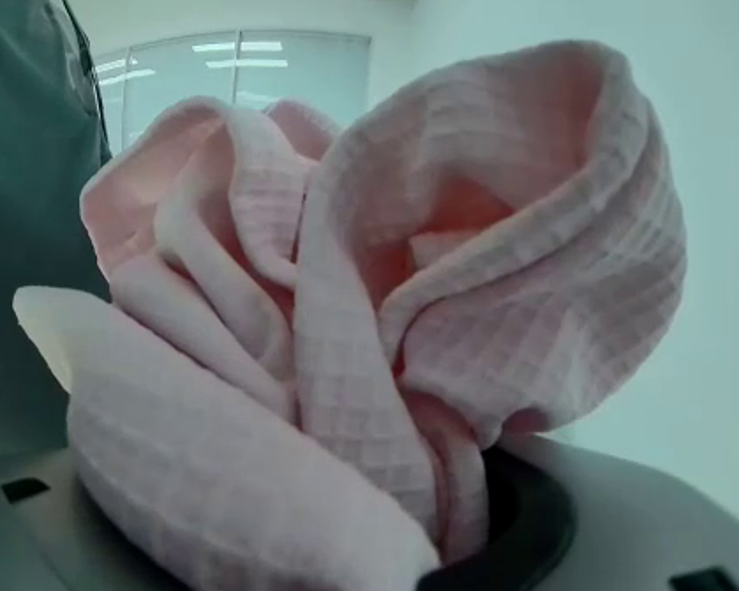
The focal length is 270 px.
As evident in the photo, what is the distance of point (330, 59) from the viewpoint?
1.64 m

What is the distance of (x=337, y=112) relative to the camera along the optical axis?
6.020 ft

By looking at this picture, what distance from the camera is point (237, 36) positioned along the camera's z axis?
140.0cm

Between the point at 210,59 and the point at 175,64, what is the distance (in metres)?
0.33

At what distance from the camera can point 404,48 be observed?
1.63 m

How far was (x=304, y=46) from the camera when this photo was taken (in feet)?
5.12

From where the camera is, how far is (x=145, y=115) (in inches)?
59.85

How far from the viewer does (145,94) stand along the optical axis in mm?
1444

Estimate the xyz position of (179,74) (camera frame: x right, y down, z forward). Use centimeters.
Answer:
(-151.9, -180.8, 144.0)

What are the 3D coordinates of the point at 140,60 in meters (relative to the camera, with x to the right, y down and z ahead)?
(-1.911, -2.007, 1.287)

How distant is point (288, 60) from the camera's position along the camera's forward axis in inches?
62.82

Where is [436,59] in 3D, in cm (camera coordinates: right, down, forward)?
(39.6, -125.3, 112.7)

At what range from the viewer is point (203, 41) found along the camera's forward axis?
53.30 inches
